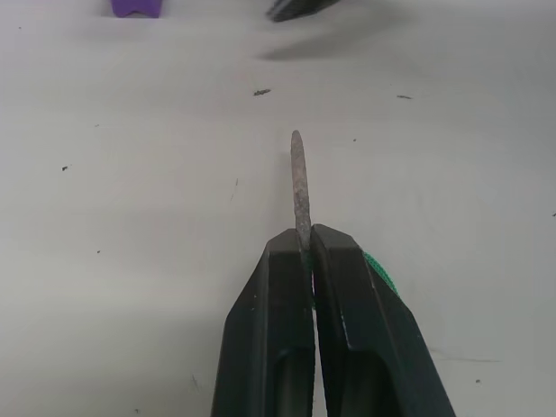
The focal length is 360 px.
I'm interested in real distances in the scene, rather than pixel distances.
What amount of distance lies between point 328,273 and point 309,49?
12.9 cm

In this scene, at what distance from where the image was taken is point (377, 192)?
4.89 inches

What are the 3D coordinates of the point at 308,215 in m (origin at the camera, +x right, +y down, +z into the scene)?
(0.009, 0.002, 0.102)

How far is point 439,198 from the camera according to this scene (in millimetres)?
124

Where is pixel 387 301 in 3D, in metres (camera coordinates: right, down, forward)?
(0.021, 0.018, 0.067)

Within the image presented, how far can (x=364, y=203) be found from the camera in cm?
12.2

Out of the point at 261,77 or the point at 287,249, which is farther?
the point at 261,77

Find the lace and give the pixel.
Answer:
(300, 185)

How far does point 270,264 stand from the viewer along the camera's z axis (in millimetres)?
73

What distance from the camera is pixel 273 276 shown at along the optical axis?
69 mm

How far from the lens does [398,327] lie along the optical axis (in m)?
0.06

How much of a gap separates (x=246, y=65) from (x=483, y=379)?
0.484 feet

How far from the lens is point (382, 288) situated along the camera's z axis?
6.9 cm

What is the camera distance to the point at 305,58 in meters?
0.16

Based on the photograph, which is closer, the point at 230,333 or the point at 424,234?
the point at 230,333

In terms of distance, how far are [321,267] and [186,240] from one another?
0.06 metres

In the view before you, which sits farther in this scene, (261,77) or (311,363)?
(261,77)

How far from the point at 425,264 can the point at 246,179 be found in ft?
0.22
